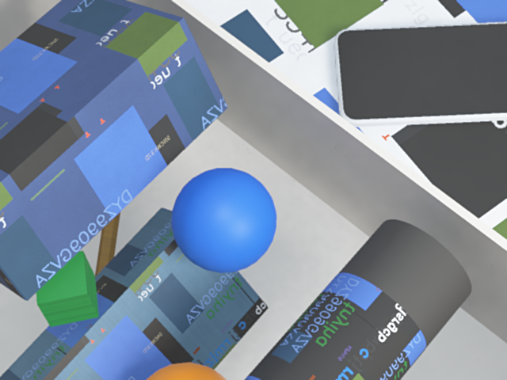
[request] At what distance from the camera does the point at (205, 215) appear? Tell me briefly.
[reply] The depth is 0.562 metres.
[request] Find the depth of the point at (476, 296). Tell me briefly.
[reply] Around 0.642 metres.
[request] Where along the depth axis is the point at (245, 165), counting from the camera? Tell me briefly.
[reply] Roughly 0.713 metres.
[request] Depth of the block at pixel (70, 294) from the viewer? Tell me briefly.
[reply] It's 0.569 metres away.
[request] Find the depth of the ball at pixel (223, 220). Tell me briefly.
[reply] Maybe 0.560 metres.
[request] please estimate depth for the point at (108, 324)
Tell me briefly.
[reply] Roughly 0.592 metres from the viewpoint.
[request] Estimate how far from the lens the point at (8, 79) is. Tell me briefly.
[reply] It's roughly 0.595 metres from the lens.
